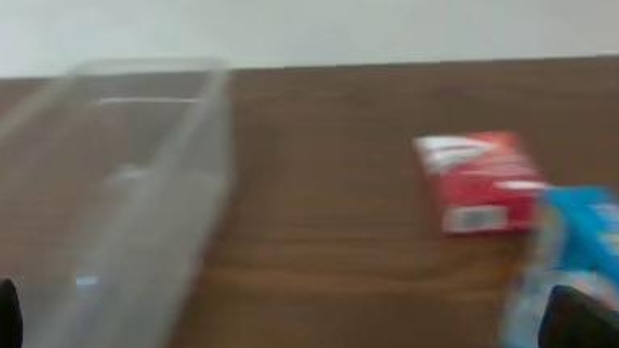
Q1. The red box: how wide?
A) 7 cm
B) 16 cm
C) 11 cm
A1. A) 7 cm

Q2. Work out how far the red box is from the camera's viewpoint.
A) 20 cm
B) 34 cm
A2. B) 34 cm

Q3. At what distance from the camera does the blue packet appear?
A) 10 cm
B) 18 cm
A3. B) 18 cm

